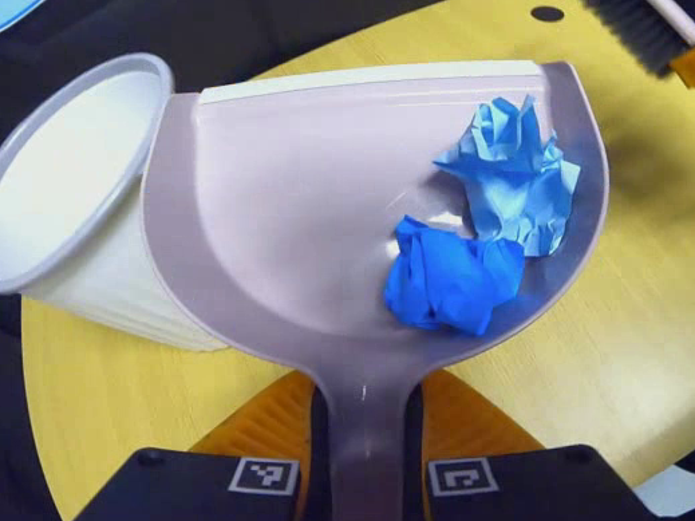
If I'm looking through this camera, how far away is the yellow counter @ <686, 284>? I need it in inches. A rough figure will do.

Close to 9in.

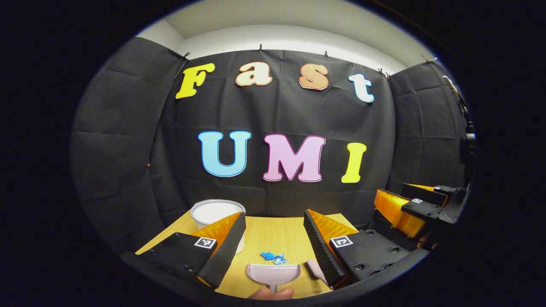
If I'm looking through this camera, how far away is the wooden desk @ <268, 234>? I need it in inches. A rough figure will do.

Close to 21in.

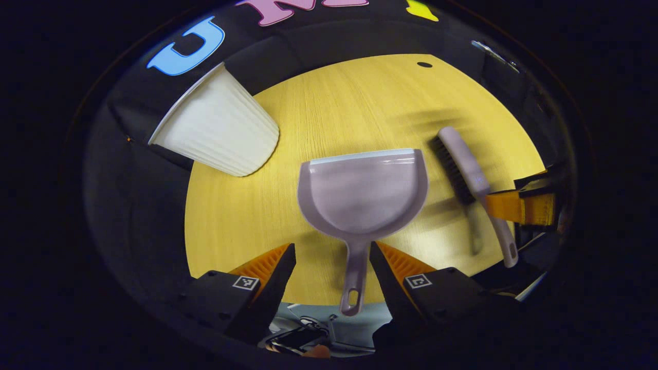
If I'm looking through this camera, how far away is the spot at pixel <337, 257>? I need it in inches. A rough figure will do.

Close to 7in.

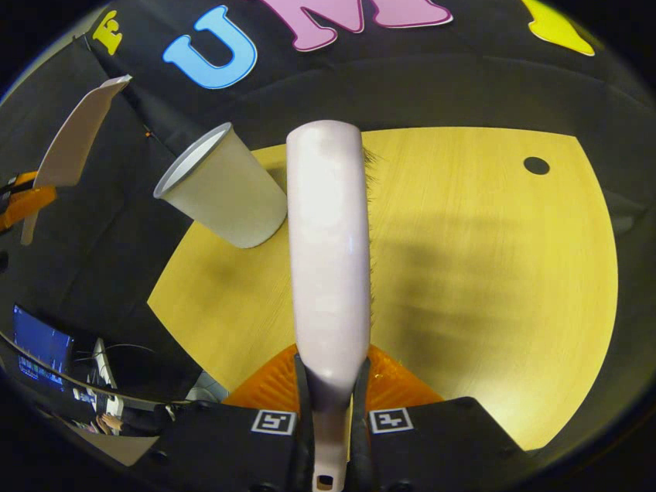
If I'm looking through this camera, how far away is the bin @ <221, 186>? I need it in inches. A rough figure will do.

Close to 17in.

